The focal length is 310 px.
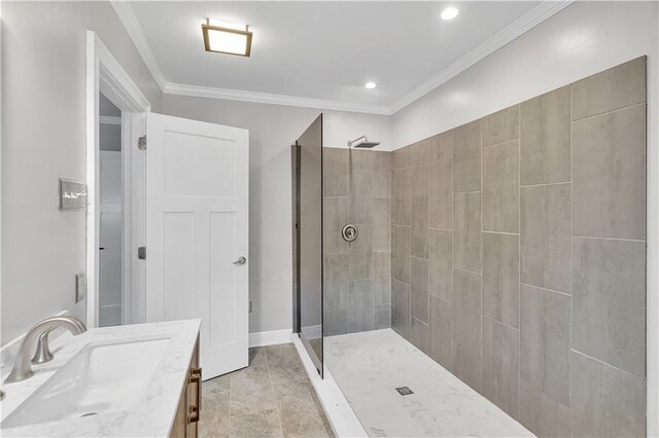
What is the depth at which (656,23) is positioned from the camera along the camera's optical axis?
130 centimetres

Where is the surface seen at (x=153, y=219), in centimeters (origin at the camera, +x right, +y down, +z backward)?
(-124, 0, -222)

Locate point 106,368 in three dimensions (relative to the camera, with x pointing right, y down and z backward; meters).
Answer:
(-0.79, 0.53, -1.10)

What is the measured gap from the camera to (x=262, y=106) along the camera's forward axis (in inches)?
122

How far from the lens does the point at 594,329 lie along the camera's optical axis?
1.51 m

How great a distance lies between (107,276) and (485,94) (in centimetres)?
415

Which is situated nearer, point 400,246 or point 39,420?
point 39,420

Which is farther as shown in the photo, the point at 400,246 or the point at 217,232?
the point at 400,246

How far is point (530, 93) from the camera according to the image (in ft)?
6.07

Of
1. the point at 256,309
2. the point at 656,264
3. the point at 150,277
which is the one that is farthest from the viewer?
the point at 256,309

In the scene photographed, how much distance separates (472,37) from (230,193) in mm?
2079

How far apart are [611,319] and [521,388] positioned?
74cm

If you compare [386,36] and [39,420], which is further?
[386,36]

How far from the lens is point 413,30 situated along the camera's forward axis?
200 cm

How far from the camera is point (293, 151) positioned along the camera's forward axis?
10.4ft

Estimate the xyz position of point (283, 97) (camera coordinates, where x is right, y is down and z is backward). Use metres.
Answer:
(-0.45, -1.21, -3.10)

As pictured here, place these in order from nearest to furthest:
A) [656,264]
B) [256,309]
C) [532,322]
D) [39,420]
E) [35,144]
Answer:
[39,420], [35,144], [656,264], [532,322], [256,309]

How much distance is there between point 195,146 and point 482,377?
8.84 feet

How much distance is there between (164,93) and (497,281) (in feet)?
10.2

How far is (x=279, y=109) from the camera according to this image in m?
3.14

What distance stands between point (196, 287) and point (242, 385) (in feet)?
2.72

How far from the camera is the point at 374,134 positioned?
135 inches

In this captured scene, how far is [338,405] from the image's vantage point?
6.59 ft
